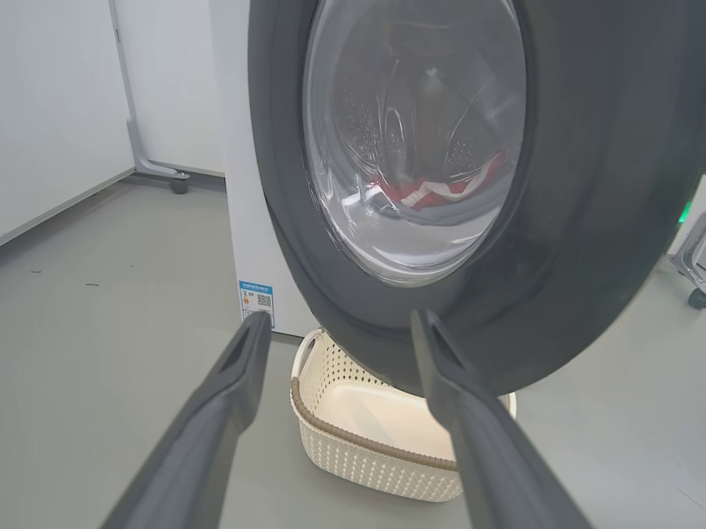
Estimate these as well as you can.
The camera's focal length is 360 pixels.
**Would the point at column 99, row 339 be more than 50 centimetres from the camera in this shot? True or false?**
True.

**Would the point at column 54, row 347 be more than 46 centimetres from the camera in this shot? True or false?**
True.

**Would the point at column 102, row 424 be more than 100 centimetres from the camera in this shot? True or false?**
False.

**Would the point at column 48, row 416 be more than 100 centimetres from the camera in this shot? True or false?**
False.

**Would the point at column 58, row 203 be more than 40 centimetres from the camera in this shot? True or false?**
True.

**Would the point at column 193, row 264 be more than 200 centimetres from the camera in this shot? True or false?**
False.

